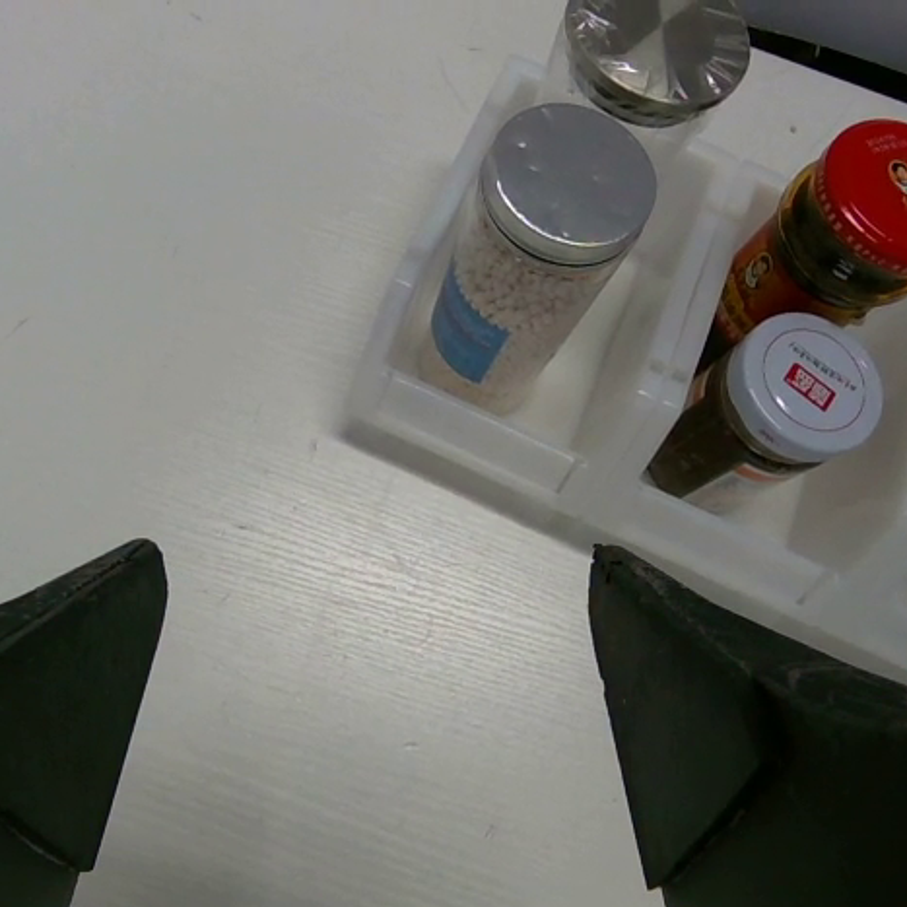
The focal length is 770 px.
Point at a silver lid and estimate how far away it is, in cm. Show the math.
Location: (568, 183)
Opposite edges: (491, 146), (644, 222)
Size in pixels = sqrt((644 - 491)^2 + (222 - 146)^2) = 171 px
True size: about 5.5 cm
Depth = focal length * true size / size in pixels = 770 * 5.5 / 171 = 24.8 cm
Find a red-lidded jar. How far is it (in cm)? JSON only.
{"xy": [884, 214], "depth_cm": 27.7}
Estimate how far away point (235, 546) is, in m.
0.348
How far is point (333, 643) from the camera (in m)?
0.340
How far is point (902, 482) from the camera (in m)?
0.315
